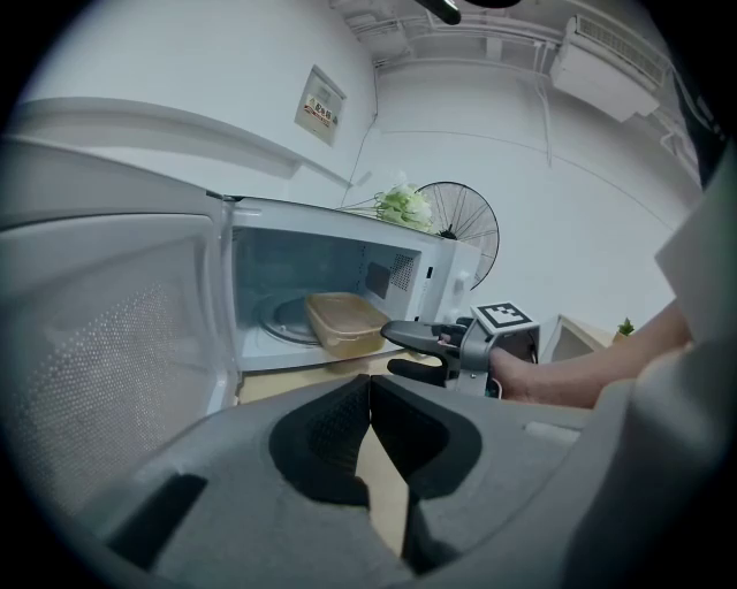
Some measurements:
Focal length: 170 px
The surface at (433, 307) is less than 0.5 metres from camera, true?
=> Yes
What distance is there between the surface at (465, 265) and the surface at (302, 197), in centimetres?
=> 129.3 centimetres
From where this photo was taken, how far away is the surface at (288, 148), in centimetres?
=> 86.2 centimetres
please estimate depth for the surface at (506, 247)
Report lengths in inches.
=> 49.5 inches
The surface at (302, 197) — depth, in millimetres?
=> 1181 millimetres
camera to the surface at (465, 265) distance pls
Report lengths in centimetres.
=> 31.1 centimetres
